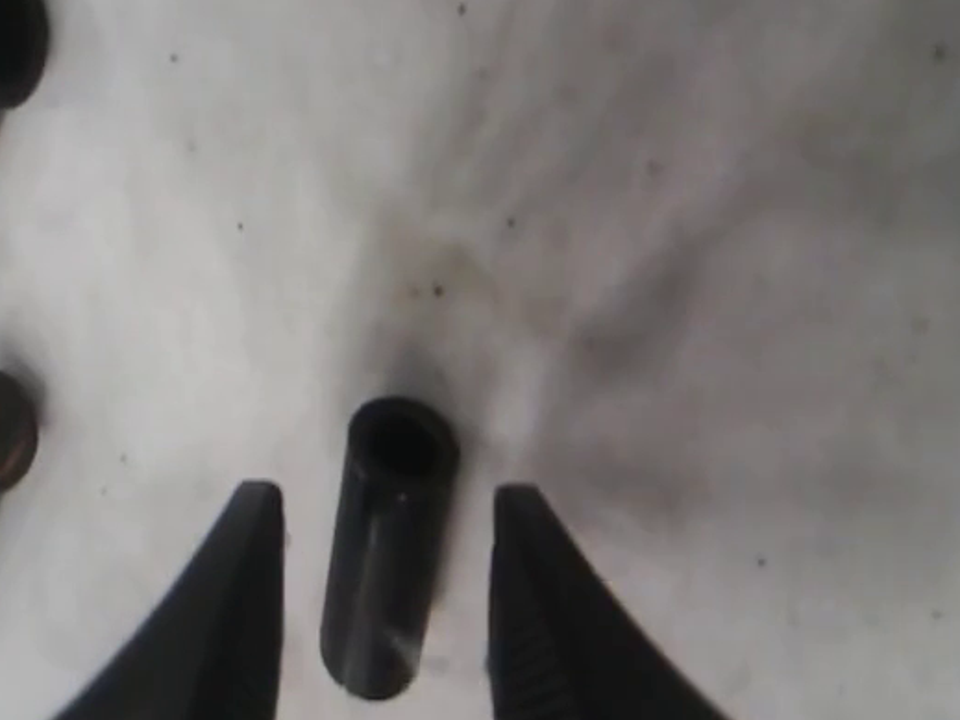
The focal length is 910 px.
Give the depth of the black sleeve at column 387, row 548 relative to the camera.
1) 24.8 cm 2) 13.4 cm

2

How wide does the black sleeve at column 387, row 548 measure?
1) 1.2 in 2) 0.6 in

2

